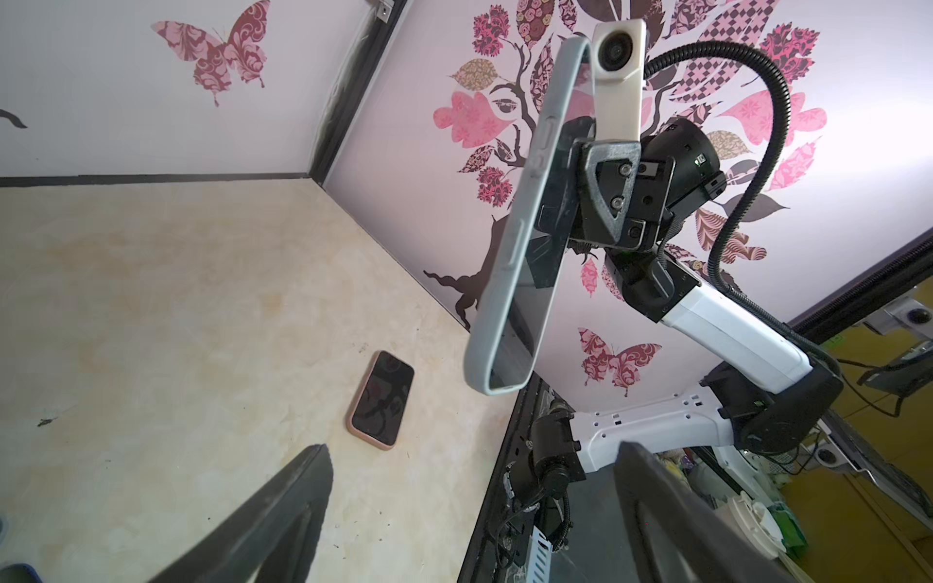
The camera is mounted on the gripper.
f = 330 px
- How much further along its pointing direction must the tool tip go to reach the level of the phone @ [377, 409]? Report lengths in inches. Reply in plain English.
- The along-axis distance from the fingertips to the phone @ [377, 409] works out to 11.2 in.
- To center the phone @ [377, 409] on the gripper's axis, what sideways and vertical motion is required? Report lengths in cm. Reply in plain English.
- To line the gripper up with the phone @ [377, 409] in its own frame, it should move 13.4 cm left and 28.8 cm down.
